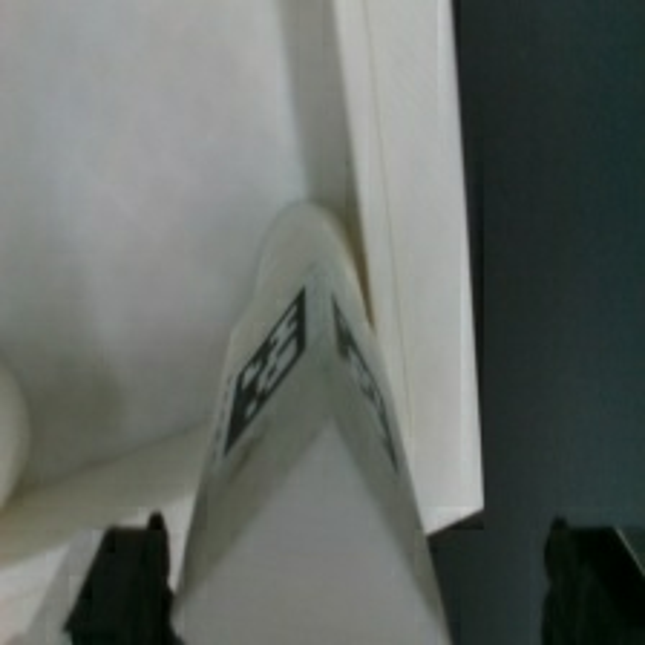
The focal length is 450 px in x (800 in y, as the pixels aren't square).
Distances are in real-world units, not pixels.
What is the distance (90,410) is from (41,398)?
0.054 feet

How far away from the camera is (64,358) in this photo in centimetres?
15.8

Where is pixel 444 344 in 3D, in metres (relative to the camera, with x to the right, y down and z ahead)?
(0.035, 0.004, 0.134)

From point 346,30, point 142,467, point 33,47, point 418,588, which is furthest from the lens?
point 142,467

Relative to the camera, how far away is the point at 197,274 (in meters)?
0.154

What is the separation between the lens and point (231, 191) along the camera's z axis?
0.149 meters

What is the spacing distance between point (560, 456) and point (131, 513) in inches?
6.16

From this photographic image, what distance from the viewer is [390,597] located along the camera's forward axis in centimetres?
6.8

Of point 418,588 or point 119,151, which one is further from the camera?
point 119,151

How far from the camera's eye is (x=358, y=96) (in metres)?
0.118

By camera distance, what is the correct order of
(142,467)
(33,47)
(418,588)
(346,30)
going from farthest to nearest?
(142,467) → (33,47) → (346,30) → (418,588)

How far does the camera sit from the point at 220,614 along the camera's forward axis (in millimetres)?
67

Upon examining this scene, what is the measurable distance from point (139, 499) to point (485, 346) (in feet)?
0.404

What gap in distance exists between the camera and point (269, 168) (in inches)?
5.82

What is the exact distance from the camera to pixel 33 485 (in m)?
0.166

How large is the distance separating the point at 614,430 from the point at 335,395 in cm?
15.6

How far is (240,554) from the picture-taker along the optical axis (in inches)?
2.58

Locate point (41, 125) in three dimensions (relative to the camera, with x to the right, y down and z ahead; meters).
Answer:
(-0.089, -0.034, 0.142)

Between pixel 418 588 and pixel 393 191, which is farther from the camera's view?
pixel 393 191

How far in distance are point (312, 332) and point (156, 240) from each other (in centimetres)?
8.6

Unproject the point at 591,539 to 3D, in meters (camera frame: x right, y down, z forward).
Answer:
(0.045, 0.021, 0.078)
